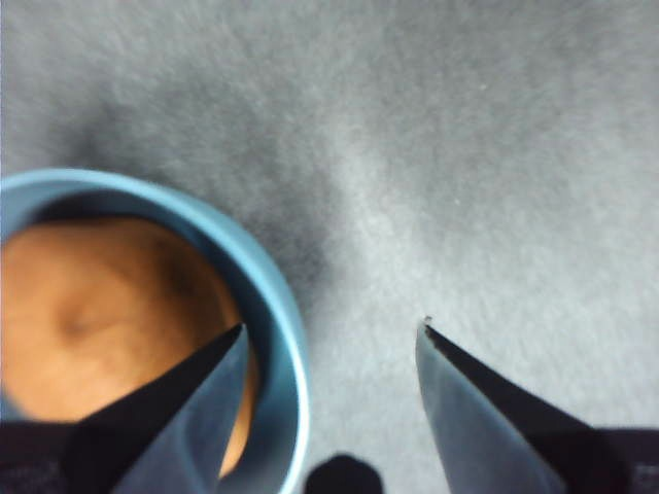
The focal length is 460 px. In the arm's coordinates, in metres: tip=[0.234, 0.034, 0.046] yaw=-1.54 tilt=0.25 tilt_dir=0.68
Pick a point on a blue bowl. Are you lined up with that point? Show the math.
Blue bowl: at (37, 196)
Spot straight below the gripper: (354, 294)
Error right in the image ≈ -0.084 m
Error up in the image ≈ 0.039 m
Image right, in the arm's axes = (cos(yaw), sin(yaw)) = (cos(-1.54), sin(-1.54)) = (0.031, -1.000)
Image up, in the arm's axes = (-sin(yaw), cos(yaw)) = (1.000, 0.031)
Move = error right * image right + error up * image up = -0.084 * (0.031, -1.000) + 0.039 * (1.000, 0.031) = (0.036, 0.085) m
Target = tip + move = (0.234, 0.034) + (0.036, 0.085) = (0.270, 0.119) m
Length of the move = sqrt(0.036^2 + 0.085^2) = 0.092 m
Lined up (within 0.02 m)? 0.092 >= 0.02, so no
